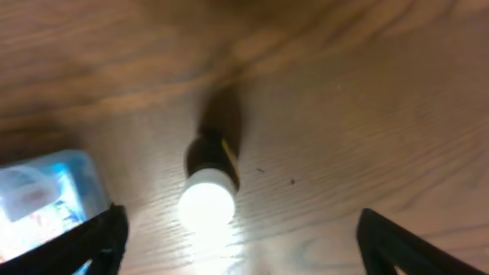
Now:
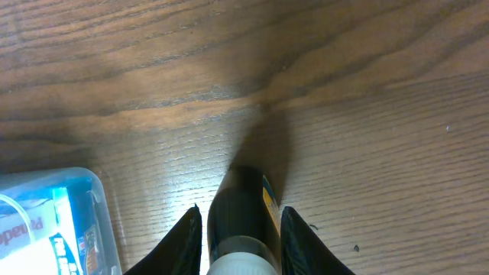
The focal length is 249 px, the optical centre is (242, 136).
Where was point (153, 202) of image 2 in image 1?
[134, 169]
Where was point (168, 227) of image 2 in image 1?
[151, 187]
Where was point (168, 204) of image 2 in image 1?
[147, 169]
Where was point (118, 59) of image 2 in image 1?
[89, 58]
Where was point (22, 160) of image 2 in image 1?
[16, 151]
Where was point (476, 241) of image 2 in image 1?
[369, 163]
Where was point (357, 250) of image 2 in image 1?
[293, 183]
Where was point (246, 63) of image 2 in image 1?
[194, 53]
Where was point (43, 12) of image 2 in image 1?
[16, 22]
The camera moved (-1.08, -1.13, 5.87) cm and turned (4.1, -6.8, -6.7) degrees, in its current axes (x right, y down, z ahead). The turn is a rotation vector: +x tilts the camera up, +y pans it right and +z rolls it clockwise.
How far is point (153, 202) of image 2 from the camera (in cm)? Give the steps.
Match in image 1: (134, 169)
Lens distortion: small
Corrected for the turn = (134, 169) rotated by (-4.1, 6.8, 6.7) degrees = (163, 175)
Shift in y = 175 - 202 = -27 px
Pixels from centre = 175 - 136 = 39 px
Depth = (focal length × move down - pixels from centre × move ahead) / shift = (249 × (-1.13) - 39 × 5.87) / (-27) = (-281.37 - 228.93) / (-27) = -510.3 / (-27) = 18.9 cm
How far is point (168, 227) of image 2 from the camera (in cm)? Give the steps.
Match in image 1: (151, 187)
Lens distortion: small
Corrected for the turn = (151, 187) rotated by (-4.1, 6.8, 6.7) degrees = (176, 194)
Shift in y = 194 - 227 = -33 px
Pixels from centre = 194 - 136 = 58 px
Depth = (focal length × move down - pixels from centre × move ahead) / shift = (249 × (-1.13) - 58 × 5.87) / (-33) = (-281.37 - 340.46) / (-33) = -621.83 / (-33) = 18.8 cm
